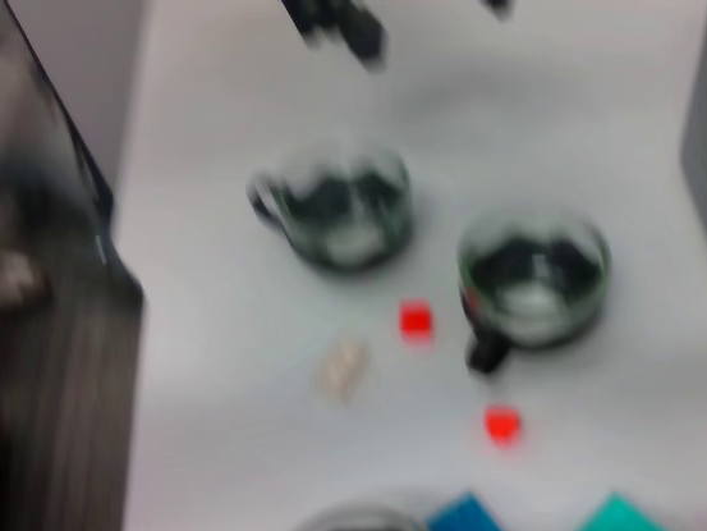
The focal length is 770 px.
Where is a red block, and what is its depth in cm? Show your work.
Location: (416, 314)
Edges: (416, 302), (416, 338)
Size in the image = 338 - 302 = 36 px
Physical size ≈ 2.1 cm
Depth = focal length * physical size / size in the image = 770 * 2.1 / 36 = 44.9 cm
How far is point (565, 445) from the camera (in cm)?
38.0
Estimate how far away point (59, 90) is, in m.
0.87
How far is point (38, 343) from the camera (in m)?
1.41
